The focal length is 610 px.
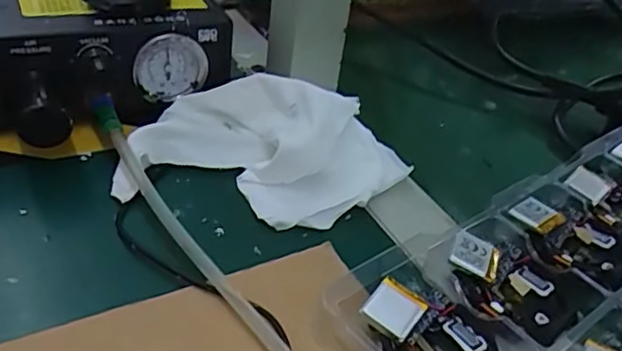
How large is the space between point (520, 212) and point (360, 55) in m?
0.316

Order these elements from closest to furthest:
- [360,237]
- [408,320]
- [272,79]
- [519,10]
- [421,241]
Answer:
[408,320], [421,241], [360,237], [272,79], [519,10]

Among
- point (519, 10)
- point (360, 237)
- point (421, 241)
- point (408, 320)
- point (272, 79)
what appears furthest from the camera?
point (519, 10)

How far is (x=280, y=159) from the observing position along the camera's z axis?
0.331m

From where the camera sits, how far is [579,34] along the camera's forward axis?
0.662m

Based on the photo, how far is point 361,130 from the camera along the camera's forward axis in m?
0.363

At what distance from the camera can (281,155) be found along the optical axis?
1.082 ft

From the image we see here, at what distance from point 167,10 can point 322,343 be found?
0.757 ft

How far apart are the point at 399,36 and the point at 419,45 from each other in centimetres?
2.6

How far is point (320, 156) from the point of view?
0.340 meters

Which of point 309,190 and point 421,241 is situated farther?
point 309,190

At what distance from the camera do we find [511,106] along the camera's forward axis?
2.182 feet

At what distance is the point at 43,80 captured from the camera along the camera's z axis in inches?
12.78

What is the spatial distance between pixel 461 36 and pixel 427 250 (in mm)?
394

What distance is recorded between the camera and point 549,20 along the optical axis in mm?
649

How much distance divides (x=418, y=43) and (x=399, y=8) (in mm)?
45

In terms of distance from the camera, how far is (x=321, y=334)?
0.854ft

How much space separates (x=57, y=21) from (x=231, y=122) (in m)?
0.112

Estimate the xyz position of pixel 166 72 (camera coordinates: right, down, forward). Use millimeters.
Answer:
(-89, -63, 376)

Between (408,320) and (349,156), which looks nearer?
(408,320)

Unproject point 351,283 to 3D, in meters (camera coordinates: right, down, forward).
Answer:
(0.018, 0.046, 0.263)

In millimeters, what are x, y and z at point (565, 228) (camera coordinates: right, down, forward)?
(138, 29, 333)

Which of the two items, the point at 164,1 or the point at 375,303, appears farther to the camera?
the point at 164,1
